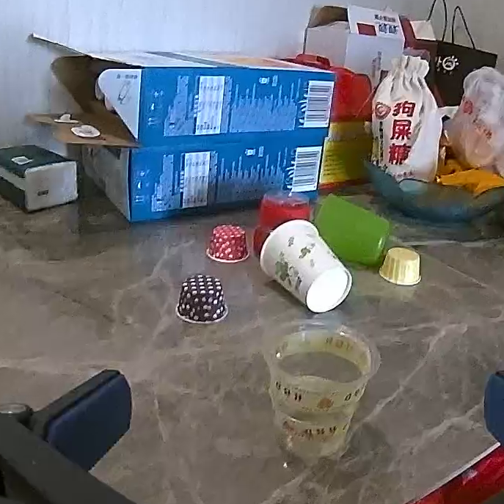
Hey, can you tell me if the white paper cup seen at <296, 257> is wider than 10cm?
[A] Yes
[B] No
[B] No
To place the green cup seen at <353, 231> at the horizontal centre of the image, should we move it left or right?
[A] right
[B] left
[B] left
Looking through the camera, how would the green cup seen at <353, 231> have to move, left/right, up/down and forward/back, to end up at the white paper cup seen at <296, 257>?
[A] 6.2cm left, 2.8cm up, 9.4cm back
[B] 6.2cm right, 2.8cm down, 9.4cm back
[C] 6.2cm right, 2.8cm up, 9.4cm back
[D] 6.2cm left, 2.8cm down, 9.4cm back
[D] 6.2cm left, 2.8cm down, 9.4cm back
